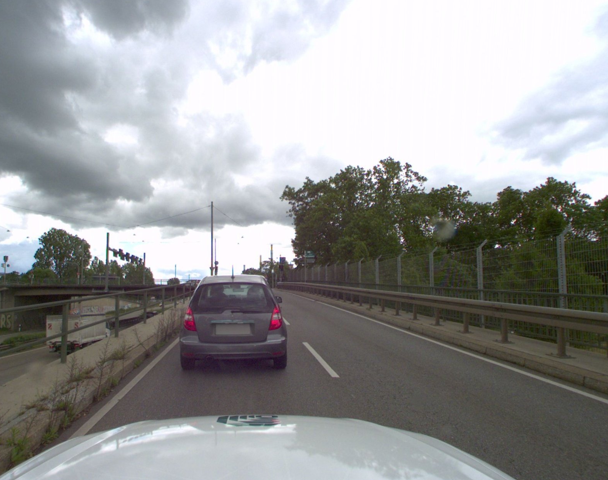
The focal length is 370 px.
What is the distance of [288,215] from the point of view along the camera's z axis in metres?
45.1

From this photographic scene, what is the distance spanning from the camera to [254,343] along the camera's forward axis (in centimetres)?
557

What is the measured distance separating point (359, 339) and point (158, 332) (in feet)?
16.2

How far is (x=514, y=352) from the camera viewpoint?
7.11m

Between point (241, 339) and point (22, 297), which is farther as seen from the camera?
point (22, 297)

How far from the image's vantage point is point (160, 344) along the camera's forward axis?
7.64 metres

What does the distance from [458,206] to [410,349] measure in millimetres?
56391

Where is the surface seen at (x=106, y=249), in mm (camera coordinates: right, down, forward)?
(-29266, 1245, 51311)

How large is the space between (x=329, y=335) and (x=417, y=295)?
356 cm

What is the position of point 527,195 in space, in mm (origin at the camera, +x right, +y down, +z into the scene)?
(35651, -6763, 68977)

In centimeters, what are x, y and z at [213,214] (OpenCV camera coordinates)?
(-1273, -346, 5078)

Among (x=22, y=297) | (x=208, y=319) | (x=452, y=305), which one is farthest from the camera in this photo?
(x=22, y=297)

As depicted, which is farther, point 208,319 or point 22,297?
point 22,297

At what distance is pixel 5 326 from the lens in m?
47.3

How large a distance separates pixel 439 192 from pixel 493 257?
55.0m

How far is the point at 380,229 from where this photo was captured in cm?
3437

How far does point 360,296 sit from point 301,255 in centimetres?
2512

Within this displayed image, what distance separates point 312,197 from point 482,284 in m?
31.0

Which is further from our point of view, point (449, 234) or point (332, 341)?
point (449, 234)

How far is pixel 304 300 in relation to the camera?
23.1 metres

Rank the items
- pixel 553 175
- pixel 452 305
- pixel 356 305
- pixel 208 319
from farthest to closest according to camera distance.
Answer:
pixel 553 175 > pixel 356 305 > pixel 452 305 > pixel 208 319

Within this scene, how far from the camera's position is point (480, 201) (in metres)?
61.5

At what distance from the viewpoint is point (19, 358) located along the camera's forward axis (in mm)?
24298
